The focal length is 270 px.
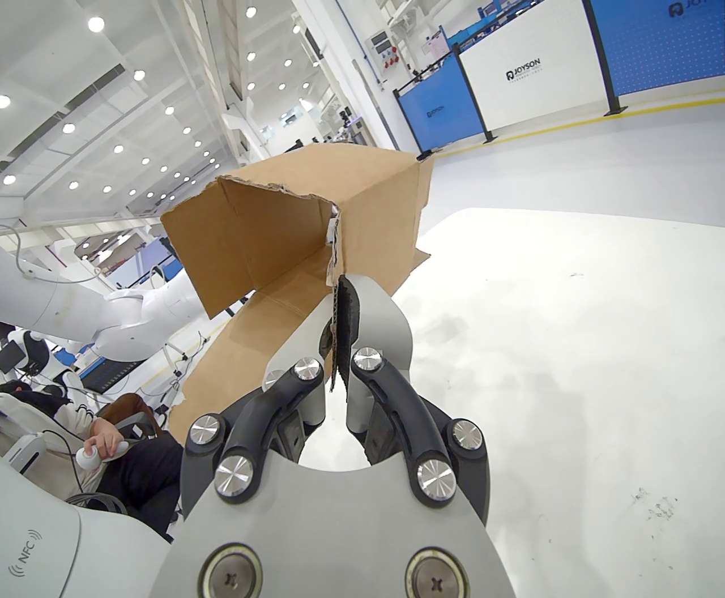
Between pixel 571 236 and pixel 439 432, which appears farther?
pixel 571 236

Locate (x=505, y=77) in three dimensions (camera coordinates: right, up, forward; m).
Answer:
(1.731, 2.277, 2.680)

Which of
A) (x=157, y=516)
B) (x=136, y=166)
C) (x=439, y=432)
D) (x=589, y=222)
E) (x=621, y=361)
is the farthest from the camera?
(x=136, y=166)

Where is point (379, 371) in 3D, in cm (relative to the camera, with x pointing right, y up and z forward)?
(1.0, -2.4, 8.1)

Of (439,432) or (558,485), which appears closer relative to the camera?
(439,432)

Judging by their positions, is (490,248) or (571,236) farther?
(490,248)

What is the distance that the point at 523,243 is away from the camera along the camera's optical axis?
44.2cm

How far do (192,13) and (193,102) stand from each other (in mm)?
2012

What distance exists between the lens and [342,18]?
9.533 ft

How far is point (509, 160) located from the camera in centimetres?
263.0

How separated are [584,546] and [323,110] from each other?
19.865ft

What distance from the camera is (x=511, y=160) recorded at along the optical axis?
2614 mm

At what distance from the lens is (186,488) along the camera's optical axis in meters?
0.061

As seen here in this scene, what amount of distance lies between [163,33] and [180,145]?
6.766 feet

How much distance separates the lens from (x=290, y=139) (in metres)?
5.107

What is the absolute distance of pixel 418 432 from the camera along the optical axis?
0.217ft

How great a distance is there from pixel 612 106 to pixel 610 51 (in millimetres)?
439

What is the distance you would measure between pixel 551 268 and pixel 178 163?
20.941 ft

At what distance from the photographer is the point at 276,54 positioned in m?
4.683

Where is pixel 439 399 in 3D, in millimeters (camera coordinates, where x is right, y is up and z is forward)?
(111, -128, 315)

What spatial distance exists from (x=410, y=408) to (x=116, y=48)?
16.125 feet

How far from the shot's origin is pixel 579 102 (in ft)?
7.638

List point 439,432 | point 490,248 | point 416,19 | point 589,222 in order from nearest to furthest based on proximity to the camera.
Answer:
point 439,432, point 589,222, point 490,248, point 416,19
